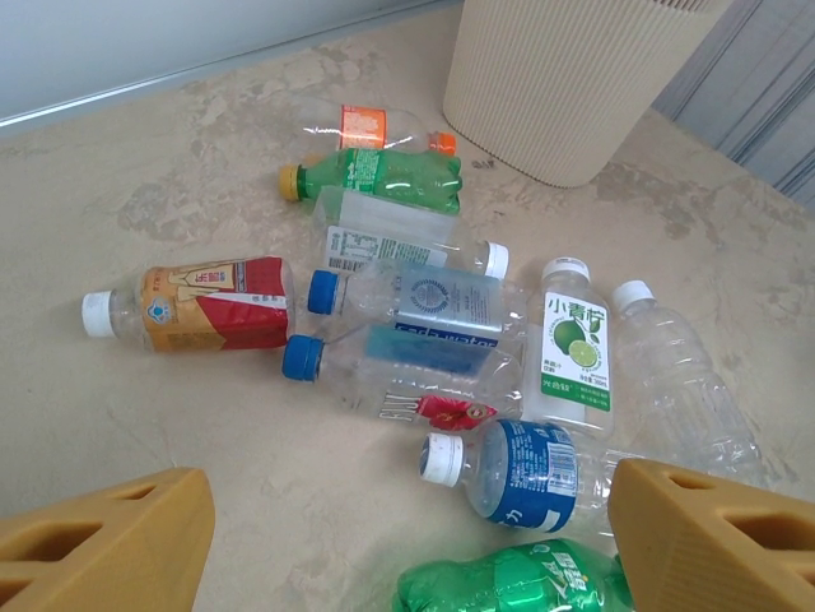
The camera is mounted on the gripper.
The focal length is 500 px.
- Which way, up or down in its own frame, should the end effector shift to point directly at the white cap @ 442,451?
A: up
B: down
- B: down
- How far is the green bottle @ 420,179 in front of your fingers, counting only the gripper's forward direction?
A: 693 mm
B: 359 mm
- B: 359 mm
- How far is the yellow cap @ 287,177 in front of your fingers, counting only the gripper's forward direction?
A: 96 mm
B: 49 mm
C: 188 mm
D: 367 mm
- D: 367 mm
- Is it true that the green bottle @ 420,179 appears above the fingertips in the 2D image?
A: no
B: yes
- B: yes
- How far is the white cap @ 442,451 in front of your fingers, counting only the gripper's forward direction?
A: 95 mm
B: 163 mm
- B: 163 mm
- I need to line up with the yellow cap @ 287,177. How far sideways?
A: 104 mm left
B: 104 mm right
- A: 104 mm left
